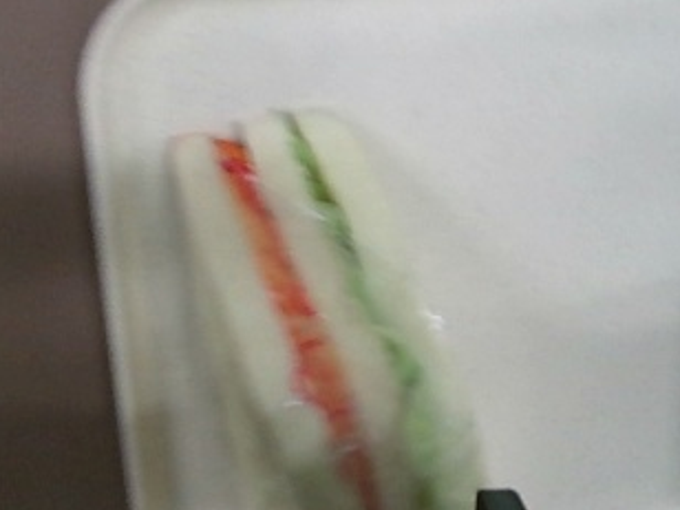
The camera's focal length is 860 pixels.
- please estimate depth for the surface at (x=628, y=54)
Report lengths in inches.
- Its depth is about 9.9 in.
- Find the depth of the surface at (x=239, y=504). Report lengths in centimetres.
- 27.4 cm from the camera.
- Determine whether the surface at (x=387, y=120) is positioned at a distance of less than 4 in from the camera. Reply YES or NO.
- NO
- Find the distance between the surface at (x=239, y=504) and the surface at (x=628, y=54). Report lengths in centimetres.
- They're about 18.3 cm apart.
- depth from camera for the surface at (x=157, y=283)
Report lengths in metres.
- Estimated at 0.252 m.
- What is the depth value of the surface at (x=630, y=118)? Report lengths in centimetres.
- Roughly 25.7 cm.
